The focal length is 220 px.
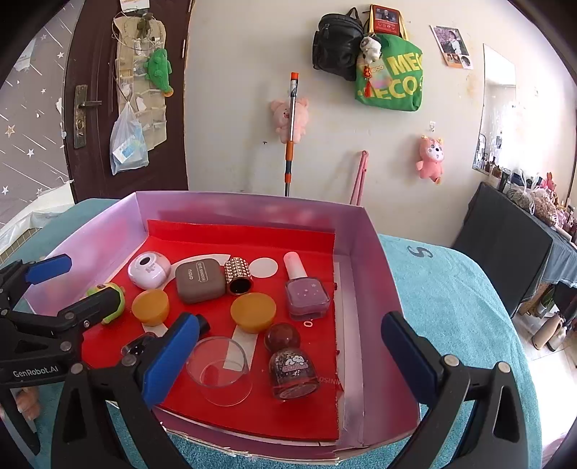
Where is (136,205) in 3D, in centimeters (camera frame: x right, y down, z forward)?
(-22.0, -6.4, 26.0)

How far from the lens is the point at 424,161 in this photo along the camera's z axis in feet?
2.956

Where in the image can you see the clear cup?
(222,375)

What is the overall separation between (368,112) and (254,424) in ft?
3.921

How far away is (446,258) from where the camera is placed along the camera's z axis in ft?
0.905

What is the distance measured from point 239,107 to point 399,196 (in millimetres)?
1010

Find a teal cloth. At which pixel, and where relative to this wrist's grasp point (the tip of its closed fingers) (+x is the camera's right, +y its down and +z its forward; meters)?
(451, 296), offset (0.195, 0.019, 0.082)

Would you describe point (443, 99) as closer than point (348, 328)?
No

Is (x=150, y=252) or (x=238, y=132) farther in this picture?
(x=238, y=132)

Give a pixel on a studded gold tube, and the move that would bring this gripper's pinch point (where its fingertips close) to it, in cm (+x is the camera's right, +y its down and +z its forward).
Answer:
(238, 276), offset (-4.6, -1.3, 6.5)

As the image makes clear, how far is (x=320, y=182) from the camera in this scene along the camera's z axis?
115.8 centimetres

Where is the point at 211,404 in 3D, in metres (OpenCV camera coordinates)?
(-0.052, 0.104, 0.116)

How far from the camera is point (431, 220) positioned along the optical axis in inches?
44.39

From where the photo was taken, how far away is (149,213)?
0.880 feet

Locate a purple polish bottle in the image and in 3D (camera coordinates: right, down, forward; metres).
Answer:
[305,292], at (0.014, 0.036, 0.184)

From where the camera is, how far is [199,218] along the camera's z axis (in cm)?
25.9

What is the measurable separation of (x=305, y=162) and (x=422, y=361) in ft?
3.825

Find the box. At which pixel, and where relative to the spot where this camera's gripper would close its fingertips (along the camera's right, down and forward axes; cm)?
(375, 267), offset (6.8, -2.3, 3.7)

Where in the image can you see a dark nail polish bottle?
(290, 364)

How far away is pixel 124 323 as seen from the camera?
0.157 meters

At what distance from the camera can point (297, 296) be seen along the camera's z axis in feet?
0.592

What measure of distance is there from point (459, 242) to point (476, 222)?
207 mm

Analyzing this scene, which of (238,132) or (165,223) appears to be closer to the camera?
(165,223)
